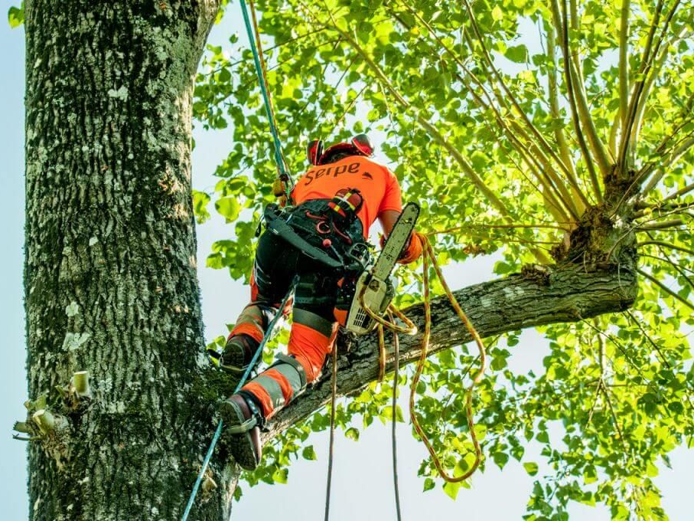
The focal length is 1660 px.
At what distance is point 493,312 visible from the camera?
7625 millimetres

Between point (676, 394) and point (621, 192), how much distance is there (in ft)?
6.39

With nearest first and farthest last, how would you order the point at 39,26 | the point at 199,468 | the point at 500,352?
the point at 199,468, the point at 39,26, the point at 500,352

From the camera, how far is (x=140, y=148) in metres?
6.40

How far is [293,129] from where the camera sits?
40.9ft

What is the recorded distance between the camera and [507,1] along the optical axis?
36.4 ft

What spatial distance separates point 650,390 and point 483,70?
2.62m

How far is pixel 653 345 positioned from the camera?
35.4ft

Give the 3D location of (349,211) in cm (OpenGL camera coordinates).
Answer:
(1, 23, -786)

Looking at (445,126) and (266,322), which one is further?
(445,126)

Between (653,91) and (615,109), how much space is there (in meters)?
1.16

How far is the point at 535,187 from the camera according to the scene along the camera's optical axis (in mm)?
10358

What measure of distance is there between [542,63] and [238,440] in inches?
194

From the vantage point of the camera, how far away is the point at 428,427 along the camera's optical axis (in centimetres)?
1078

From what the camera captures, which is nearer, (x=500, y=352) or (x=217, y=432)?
(x=217, y=432)

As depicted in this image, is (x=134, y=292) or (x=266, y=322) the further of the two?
(x=266, y=322)

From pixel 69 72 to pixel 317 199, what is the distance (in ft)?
5.65

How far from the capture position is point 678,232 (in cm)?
1112

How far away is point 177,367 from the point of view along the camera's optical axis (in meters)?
5.72

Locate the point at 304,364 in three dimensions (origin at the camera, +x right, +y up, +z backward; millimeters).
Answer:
(-177, -428, -6855)

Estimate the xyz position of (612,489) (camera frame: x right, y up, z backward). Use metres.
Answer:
(1.88, -1.62, -11.77)

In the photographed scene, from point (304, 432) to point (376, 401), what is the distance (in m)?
0.75

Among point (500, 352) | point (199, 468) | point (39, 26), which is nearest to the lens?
point (199, 468)
